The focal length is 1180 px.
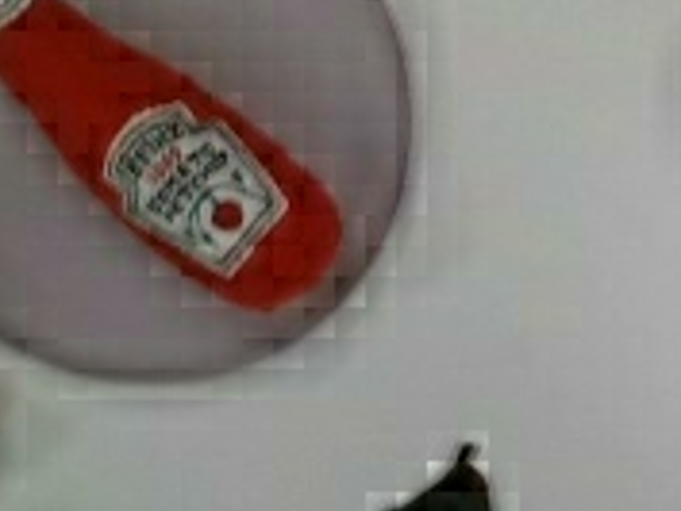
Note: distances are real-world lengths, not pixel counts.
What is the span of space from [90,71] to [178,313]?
0.392ft

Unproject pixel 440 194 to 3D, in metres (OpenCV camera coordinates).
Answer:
(0.049, -0.030, 0.576)

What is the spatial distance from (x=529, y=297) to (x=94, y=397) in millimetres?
215

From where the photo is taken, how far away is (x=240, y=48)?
1.891ft

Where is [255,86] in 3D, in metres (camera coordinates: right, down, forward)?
(-0.040, -0.081, 0.575)

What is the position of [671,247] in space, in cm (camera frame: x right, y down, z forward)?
(16.1, -0.4, 56.8)

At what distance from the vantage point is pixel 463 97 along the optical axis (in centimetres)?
57.9

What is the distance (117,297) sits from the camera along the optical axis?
57.6 centimetres

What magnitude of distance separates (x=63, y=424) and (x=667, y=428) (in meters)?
0.291

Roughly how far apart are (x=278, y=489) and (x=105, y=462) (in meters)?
0.084

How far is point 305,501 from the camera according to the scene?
57.0cm

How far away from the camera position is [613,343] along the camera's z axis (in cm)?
56.6

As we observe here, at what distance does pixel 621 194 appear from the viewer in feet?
1.874

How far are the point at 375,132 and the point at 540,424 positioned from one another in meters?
0.162

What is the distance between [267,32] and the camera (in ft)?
1.888

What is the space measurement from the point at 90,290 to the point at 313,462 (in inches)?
5.31

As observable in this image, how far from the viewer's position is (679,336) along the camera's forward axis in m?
0.564

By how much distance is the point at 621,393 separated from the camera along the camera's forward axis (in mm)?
564
